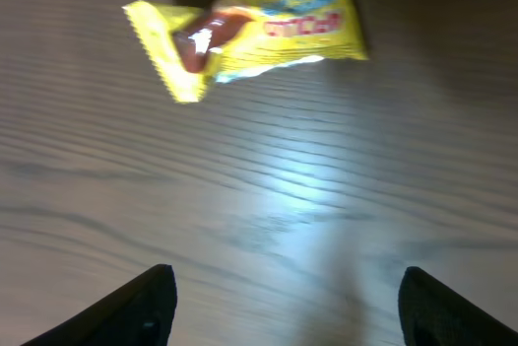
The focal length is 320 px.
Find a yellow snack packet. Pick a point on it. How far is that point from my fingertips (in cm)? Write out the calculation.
Where the fingertips would meet: at (281, 282), depth: about 9.5 cm
Yellow snack packet: at (264, 31), depth: about 14.9 cm
Ahead = object depth - fingertip depth = 14.9 - 9.5 = 5.4 cm
Right of the fingertips: about -0.9 cm
Down from the fingertips: about -9.8 cm
Distance = sqrt(ahead^2 + right^2 + down^2) = sqrt(5.4^2 + (-0.9)^2 + (-9.8)^2) = 11.2 cm
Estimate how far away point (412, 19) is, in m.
0.155
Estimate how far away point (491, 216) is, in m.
0.177
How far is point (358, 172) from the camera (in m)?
0.188
